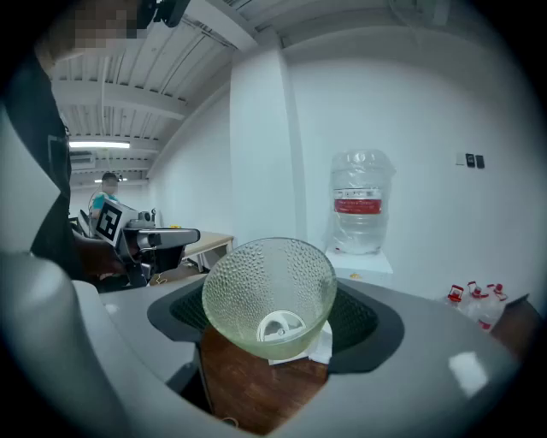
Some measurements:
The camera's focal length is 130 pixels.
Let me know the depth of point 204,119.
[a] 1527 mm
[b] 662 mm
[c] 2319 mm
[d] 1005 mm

[a]

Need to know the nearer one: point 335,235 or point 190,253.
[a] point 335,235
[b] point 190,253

[a]

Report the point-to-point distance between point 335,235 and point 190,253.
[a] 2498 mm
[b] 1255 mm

[b]

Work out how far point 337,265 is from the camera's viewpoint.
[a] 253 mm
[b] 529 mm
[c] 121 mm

[b]

